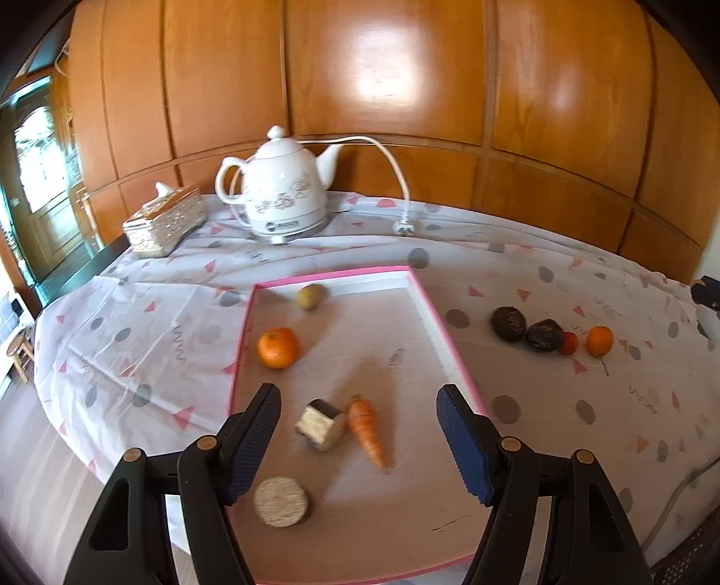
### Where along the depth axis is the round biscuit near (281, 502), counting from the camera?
Approx. 14.0 centimetres.

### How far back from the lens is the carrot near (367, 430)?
Approx. 19.1 centimetres.

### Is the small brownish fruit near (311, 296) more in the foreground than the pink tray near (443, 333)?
No.

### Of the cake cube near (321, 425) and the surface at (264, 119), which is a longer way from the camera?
The surface at (264, 119).

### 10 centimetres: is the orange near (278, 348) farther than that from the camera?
Yes.

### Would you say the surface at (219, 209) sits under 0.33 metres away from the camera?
No.

